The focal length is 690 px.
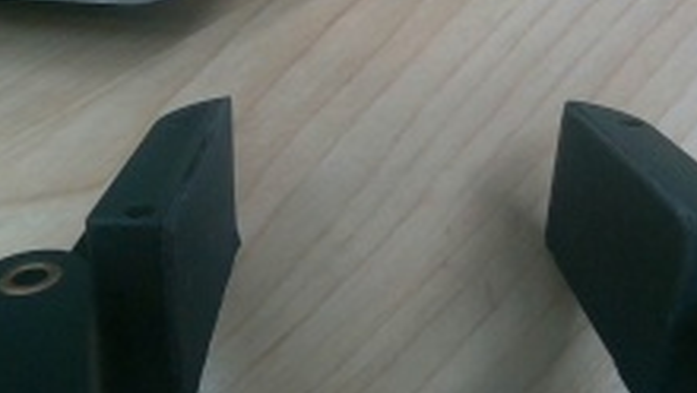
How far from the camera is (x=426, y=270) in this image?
0.358 ft

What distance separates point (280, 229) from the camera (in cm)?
11.3

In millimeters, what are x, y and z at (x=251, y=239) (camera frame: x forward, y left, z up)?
(113, 16, -7)

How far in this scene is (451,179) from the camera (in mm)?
116

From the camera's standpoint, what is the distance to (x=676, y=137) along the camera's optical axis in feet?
0.384

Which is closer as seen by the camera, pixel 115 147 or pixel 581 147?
pixel 581 147

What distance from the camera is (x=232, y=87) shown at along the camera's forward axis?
0.125 m

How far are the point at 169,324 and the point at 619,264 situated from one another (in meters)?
0.049

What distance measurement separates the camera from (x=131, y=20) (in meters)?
0.133

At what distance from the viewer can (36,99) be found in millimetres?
126

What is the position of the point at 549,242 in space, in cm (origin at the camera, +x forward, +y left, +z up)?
(10.9, -3.1, -0.7)

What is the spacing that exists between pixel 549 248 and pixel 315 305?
0.038m

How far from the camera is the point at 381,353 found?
104mm

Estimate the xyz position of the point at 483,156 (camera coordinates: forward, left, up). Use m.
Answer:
(0.117, -0.023, 0.007)

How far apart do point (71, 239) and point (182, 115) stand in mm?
38

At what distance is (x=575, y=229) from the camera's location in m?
0.088

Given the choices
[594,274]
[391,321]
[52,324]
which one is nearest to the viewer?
[52,324]

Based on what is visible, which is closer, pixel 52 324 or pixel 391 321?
pixel 52 324

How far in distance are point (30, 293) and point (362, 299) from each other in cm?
5.3

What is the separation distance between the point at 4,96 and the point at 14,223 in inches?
1.06

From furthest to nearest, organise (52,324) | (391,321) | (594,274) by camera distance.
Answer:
1. (391,321)
2. (594,274)
3. (52,324)

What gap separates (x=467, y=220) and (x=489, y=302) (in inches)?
0.54

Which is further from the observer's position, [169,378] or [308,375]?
[308,375]
